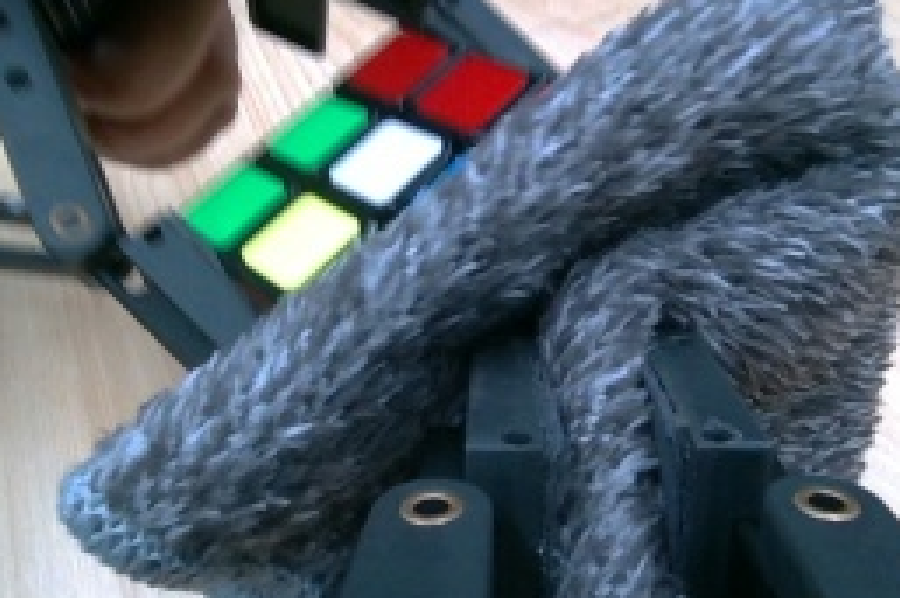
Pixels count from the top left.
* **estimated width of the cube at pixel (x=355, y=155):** 15 millimeters
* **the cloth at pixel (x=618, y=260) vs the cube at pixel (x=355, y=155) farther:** the cube
